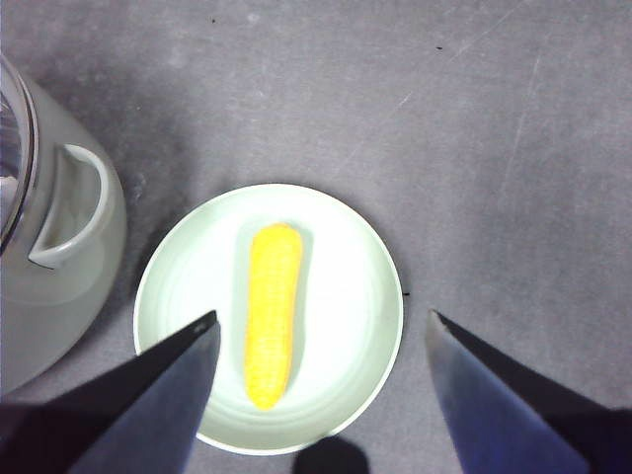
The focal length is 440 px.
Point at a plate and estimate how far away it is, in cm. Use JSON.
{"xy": [350, 306], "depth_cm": 35.4}
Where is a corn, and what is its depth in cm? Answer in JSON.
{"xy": [277, 247], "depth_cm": 33.1}
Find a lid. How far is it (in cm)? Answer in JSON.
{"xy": [16, 118], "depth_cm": 26.7}
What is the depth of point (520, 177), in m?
0.391
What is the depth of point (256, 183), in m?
0.392
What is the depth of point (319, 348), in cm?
34.5
